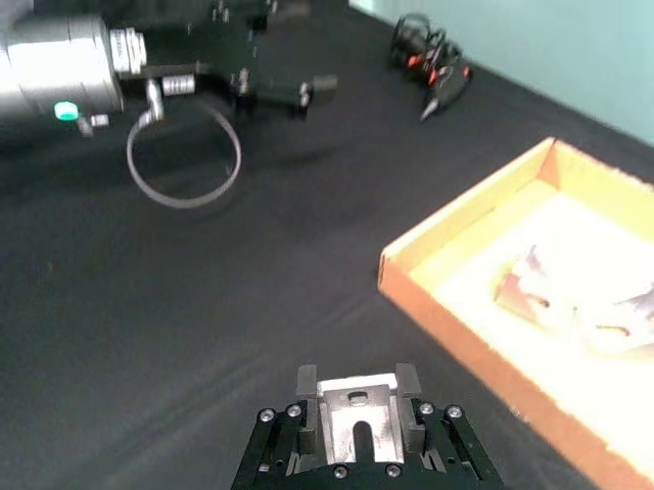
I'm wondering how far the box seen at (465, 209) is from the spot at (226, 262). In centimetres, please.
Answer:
About 18.5 centimeters.
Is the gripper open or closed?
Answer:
It looks closed, or nearly so
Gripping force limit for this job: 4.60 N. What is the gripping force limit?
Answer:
4.60 N
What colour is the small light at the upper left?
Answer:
Green
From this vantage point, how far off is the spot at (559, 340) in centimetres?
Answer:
About 26.1 centimeters.
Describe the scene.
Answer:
A black gripper reaches in from the bottom edge over a dark, cloth-like surface. An open cardboard box with small, overexposed packets inside sits on the right, and part of a silver and black robot arm with a looped cable is at the upper left. A small black object with orange-red parts lies near the pale wall at the top.
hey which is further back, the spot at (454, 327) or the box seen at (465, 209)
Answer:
The box seen at (465, 209).
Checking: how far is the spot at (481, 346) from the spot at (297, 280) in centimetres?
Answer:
About 13.3 centimeters.
